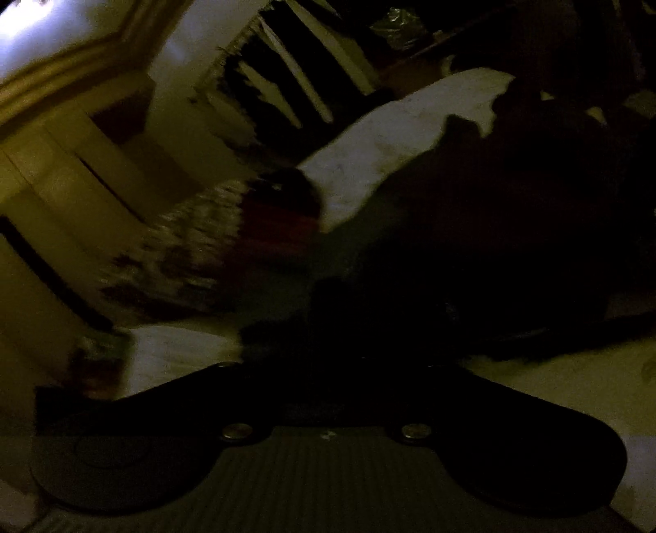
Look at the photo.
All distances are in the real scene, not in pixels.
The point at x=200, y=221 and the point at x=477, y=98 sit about 0.72 m from each other.
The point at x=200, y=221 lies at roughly 0.74 m from the camera.
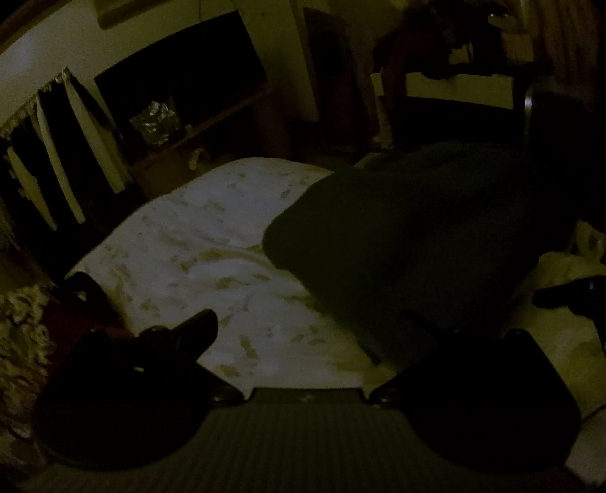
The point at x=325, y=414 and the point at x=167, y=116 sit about 1.71 m from each other.
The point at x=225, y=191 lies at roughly 0.72 m from the camera.
